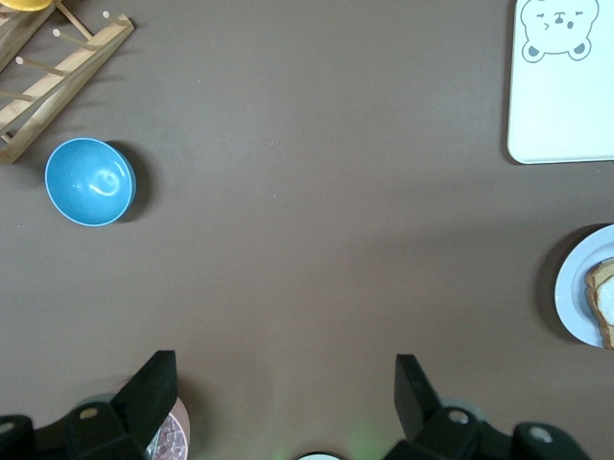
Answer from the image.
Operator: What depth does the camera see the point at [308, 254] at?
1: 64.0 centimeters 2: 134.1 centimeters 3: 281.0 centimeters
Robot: 1
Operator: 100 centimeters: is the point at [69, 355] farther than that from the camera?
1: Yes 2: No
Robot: 2
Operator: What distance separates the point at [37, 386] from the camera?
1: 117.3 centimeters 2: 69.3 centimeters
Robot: 2
